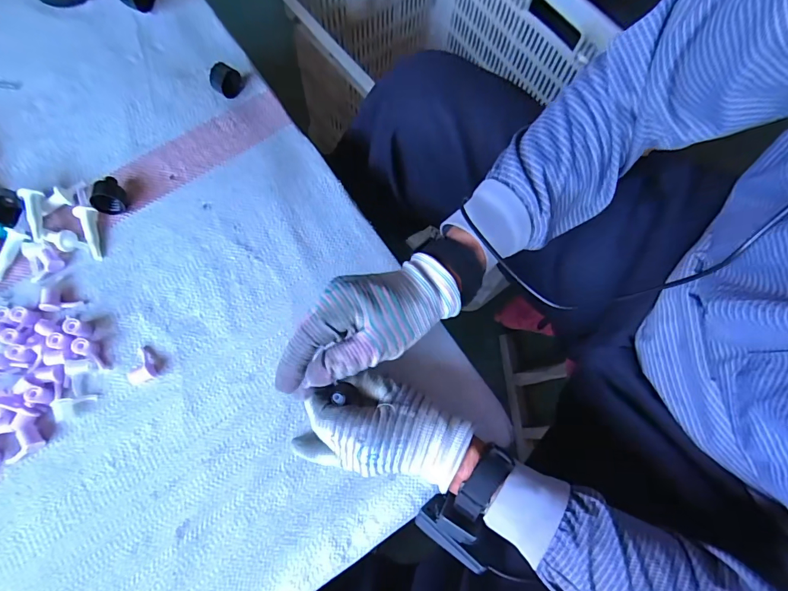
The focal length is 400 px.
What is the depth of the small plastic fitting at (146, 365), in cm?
39.3
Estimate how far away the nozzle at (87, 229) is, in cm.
42.8
